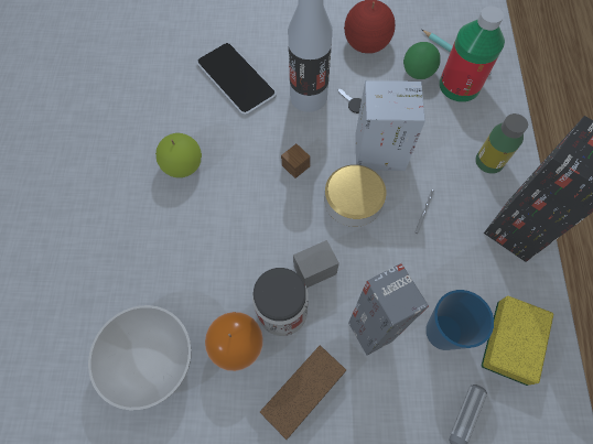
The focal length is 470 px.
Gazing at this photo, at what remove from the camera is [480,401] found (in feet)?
1.818

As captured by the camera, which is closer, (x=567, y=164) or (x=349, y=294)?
(x=567, y=164)

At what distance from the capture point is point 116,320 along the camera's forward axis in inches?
22.92

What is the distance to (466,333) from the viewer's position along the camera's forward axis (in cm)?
58.5

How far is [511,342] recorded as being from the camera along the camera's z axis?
57.0cm

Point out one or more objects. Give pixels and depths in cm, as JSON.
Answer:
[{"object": "can", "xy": [354, 195], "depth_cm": 65.0}, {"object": "bottle", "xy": [473, 56], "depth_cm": 66.8}, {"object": "block", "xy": [315, 263], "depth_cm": 59.7}, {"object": "sponge", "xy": [518, 340], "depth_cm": 57.1}]

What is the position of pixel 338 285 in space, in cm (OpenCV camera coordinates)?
(5.7, 8.6, 63.4)

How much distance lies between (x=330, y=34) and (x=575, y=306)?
1.125 meters

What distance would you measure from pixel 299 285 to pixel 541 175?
0.947ft

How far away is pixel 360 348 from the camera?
60.0 centimetres

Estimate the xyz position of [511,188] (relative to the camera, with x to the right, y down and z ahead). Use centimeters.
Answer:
(31.4, -4.8, 69.0)

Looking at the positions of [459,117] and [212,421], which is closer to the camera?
[212,421]

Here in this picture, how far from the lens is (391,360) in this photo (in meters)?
0.594

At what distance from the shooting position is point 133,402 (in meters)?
0.555

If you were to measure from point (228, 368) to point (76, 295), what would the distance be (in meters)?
0.242

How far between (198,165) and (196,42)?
0.850 ft

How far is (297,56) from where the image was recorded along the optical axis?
0.647 m

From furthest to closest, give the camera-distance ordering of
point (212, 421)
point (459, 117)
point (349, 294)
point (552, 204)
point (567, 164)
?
point (459, 117)
point (349, 294)
point (212, 421)
point (552, 204)
point (567, 164)
